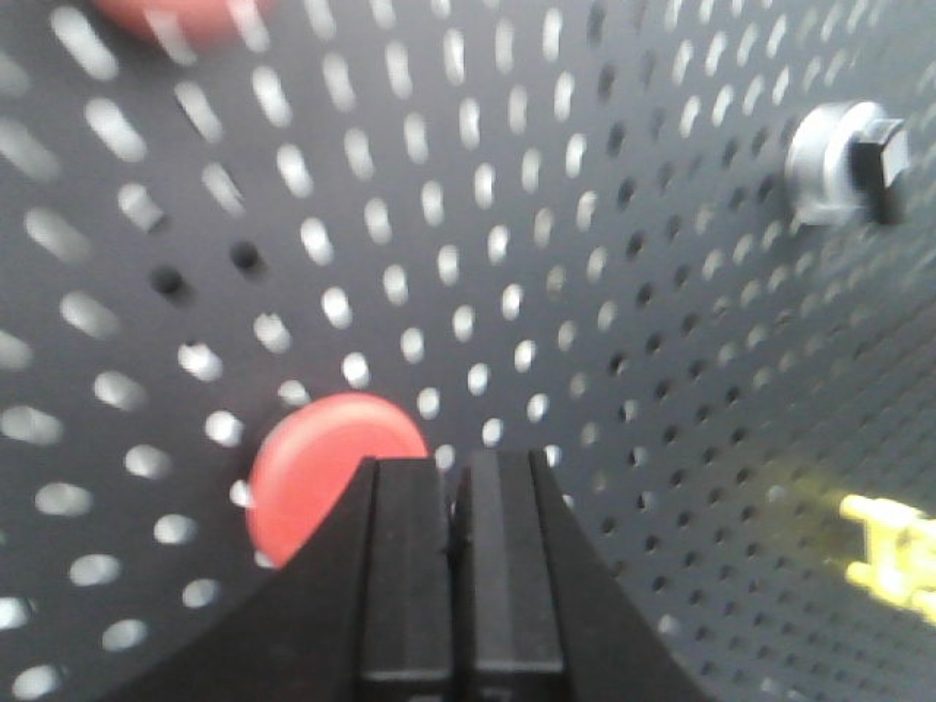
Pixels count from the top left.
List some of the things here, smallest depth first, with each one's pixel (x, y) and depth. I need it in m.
- red round magnet: [302, 470]; 0.151 m
- black perforated metal panel: [568, 228]; 0.203 m

